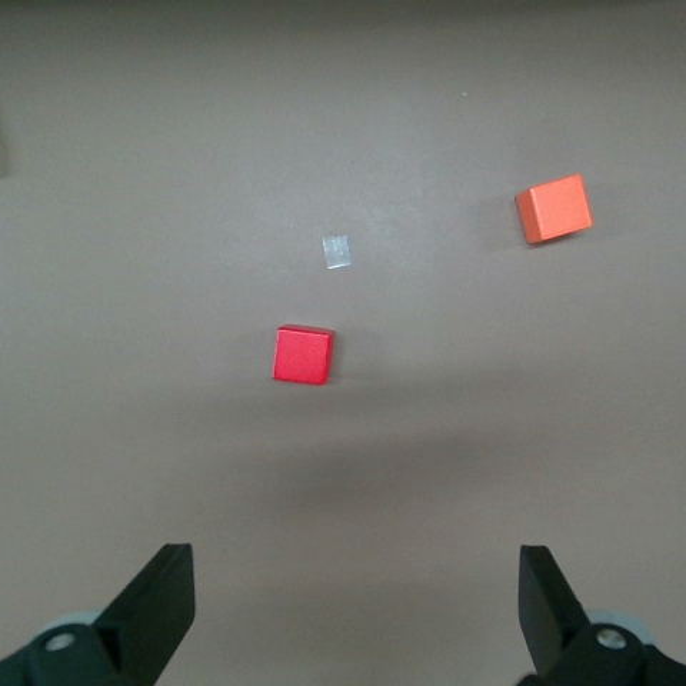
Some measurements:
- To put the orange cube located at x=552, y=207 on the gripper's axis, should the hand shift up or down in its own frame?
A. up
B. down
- A.
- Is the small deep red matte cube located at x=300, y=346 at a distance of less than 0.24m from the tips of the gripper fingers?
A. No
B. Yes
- A.
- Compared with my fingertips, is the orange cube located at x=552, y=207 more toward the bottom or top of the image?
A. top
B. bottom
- A.
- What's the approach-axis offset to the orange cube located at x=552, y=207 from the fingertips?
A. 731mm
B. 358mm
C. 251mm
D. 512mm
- B.
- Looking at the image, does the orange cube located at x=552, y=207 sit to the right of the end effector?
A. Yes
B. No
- A.
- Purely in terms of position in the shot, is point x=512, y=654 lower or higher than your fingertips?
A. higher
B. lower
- B.
